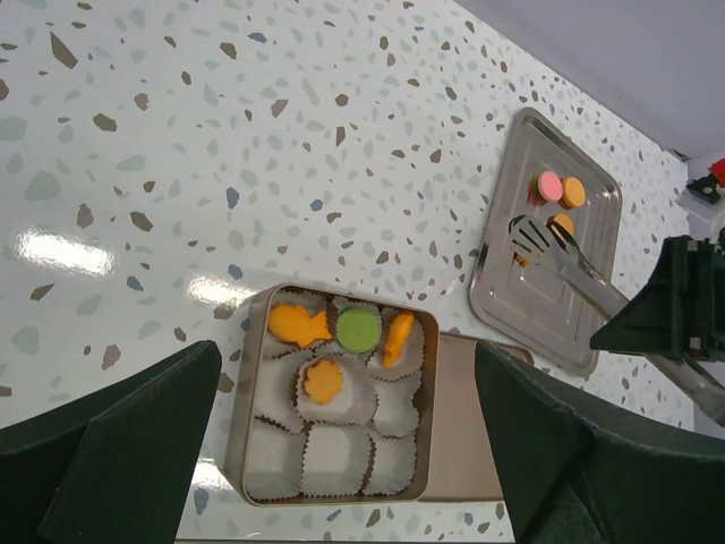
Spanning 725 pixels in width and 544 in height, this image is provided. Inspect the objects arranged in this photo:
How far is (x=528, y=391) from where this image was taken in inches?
3.91

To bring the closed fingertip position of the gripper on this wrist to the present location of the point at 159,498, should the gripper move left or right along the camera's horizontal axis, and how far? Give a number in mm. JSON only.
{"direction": "left", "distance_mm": 42}

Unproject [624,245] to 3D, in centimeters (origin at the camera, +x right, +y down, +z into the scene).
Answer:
(43.4, -5.2, 74.6)

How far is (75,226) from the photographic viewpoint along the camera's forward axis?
36.1cm

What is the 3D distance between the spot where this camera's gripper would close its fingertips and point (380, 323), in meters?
0.313

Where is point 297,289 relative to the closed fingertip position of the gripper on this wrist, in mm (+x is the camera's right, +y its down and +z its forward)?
(-58, -12, 258)

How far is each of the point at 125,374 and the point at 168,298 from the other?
7.1cm

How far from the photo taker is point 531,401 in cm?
9.8

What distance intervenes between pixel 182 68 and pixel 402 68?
0.886 feet

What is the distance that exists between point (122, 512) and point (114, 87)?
1.357 feet

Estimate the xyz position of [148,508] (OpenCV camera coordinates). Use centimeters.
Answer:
(-5.0, 5.3, 9.9)

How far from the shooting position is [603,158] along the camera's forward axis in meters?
0.756

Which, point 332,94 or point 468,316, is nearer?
point 332,94

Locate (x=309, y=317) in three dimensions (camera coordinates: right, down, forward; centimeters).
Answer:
(-5.7, 4.0, 42.3)

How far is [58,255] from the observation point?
0.353m

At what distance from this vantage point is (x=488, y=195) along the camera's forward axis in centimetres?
60.3

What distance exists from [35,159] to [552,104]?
690 millimetres

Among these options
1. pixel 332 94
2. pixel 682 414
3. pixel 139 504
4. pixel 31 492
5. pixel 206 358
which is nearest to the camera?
pixel 31 492

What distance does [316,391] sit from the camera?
42.1cm

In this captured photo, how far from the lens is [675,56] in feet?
2.265

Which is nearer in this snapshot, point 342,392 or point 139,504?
point 139,504

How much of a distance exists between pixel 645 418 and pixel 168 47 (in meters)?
0.487

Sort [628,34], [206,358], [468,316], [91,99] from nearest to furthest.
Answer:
1. [206,358]
2. [91,99]
3. [468,316]
4. [628,34]

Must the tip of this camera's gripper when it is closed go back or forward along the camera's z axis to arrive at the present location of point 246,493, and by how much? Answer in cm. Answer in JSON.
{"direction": "forward", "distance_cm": 19.9}

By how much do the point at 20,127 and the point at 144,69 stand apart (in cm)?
11.5

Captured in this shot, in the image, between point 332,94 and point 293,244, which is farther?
point 332,94

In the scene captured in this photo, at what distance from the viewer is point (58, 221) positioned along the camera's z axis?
0.356 meters
